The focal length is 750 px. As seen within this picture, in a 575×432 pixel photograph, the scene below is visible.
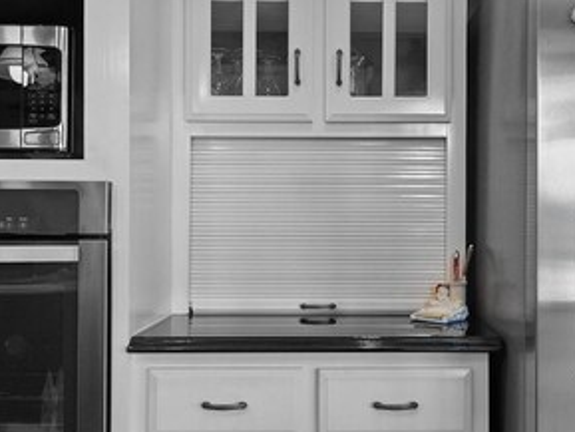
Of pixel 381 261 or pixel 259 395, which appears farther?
pixel 381 261

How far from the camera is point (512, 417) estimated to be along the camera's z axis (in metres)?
1.69

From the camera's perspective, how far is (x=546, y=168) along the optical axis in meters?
1.47

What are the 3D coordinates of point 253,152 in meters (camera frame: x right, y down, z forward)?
(-0.10, -0.19, 2.28)

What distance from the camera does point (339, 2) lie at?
2.16 m

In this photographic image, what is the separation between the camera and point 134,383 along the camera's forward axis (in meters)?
1.82

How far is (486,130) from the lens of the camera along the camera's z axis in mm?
1990

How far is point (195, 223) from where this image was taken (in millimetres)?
2302

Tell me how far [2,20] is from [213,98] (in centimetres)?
60

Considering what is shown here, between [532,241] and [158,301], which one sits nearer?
[532,241]

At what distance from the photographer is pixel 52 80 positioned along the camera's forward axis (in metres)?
1.81

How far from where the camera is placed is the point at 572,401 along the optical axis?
4.85 feet

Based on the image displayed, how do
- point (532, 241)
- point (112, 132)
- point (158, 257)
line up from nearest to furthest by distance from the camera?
1. point (532, 241)
2. point (112, 132)
3. point (158, 257)

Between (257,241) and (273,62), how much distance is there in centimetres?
54

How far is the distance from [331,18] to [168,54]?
0.48 meters

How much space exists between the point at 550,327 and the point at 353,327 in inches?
24.6

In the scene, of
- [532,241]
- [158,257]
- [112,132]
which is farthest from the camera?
[158,257]

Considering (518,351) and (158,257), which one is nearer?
(518,351)

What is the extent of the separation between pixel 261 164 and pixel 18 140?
728 mm

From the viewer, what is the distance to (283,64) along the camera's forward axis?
7.21ft

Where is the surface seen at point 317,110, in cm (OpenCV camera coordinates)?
(9, -31, 217)

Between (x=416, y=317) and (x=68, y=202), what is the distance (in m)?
0.94

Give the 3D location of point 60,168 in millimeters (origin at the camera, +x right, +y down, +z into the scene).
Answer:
(-513, -110, 1772)
